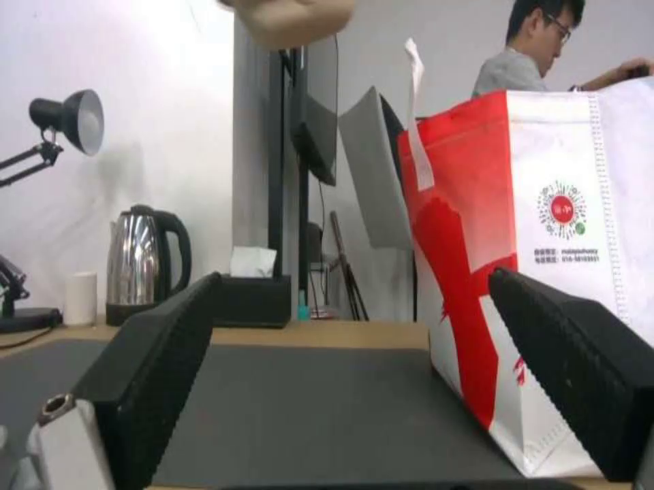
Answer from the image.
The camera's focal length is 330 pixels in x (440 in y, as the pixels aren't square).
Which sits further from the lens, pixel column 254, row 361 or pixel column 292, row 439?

My answer is pixel column 254, row 361.

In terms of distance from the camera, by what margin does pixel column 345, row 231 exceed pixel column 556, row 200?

Pixel column 345, row 231 is farther by 319.3 centimetres.

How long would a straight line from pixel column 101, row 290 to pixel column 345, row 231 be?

Estimated: 266.8 centimetres.

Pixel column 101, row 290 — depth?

Approximately 100.6 centimetres.

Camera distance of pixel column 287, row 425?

It's about 40.7 centimetres away.

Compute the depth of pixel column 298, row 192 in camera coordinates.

162.0 centimetres from the camera.

